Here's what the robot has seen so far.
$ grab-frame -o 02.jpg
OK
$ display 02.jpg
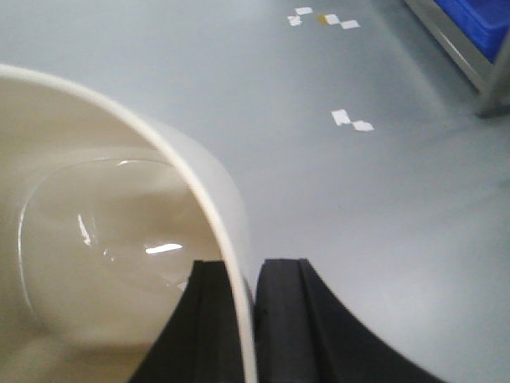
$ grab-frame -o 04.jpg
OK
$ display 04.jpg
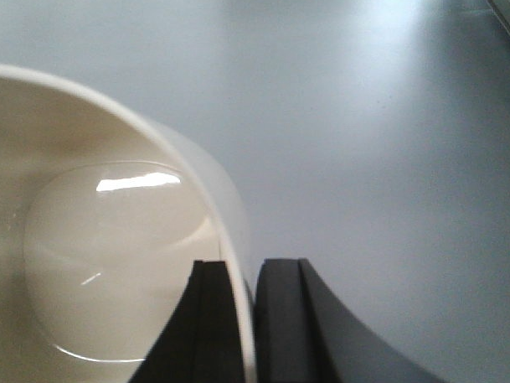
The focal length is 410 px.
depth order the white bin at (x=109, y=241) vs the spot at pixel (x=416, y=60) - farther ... the spot at pixel (x=416, y=60)
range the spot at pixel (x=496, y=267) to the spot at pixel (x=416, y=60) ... 2.8 feet
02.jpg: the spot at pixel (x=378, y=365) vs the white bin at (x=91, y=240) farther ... the white bin at (x=91, y=240)
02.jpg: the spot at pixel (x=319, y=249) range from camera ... 3.9 feet
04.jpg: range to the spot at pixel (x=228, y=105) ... 5.1 feet
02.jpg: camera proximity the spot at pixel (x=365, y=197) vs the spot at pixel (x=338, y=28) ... the spot at pixel (x=365, y=197)
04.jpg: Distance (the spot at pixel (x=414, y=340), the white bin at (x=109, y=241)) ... 3.2 feet
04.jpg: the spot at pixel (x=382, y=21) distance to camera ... 5.8 feet
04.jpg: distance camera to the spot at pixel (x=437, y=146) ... 4.3 feet
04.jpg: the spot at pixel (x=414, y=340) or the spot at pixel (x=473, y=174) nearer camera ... the spot at pixel (x=414, y=340)
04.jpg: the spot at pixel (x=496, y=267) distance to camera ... 3.5 feet
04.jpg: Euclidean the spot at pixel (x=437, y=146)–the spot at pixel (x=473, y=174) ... 0.5 feet
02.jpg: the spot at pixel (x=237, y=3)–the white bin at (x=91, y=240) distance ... 6.6 feet
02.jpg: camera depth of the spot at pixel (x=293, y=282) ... 0.3 feet
